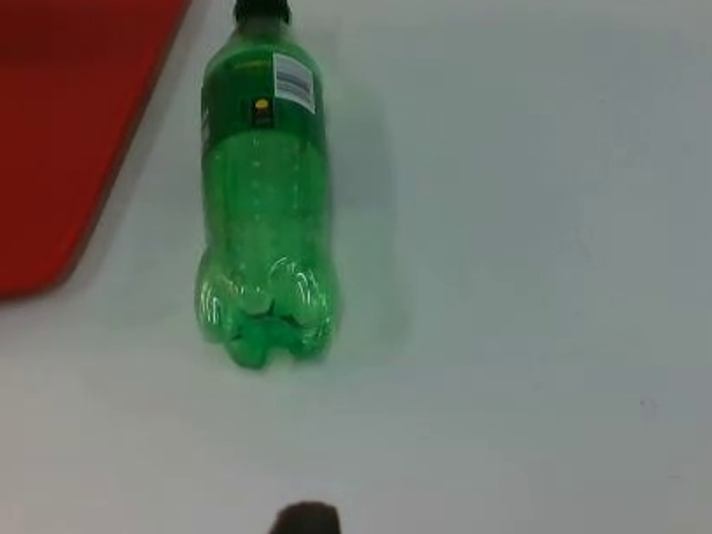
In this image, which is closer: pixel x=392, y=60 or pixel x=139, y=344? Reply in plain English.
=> For pixel x=392, y=60 versus pixel x=139, y=344, closer to the camera is pixel x=139, y=344.
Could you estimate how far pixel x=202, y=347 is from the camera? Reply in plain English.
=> Along the camera's viewing axis, pixel x=202, y=347 is 19.2 inches out.
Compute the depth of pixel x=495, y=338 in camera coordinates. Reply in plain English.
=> Measured from the camera, pixel x=495, y=338 is 18.8 inches away.
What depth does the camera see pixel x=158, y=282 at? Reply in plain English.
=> Seen from the camera, pixel x=158, y=282 lies at a depth of 20.2 inches.
